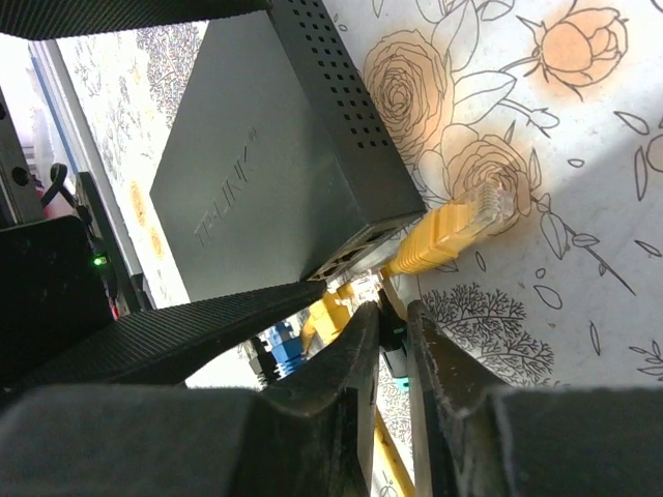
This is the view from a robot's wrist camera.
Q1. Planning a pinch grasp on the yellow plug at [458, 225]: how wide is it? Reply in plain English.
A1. 1.4 cm

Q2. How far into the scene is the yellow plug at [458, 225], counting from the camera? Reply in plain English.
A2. Approximately 11.6 cm.

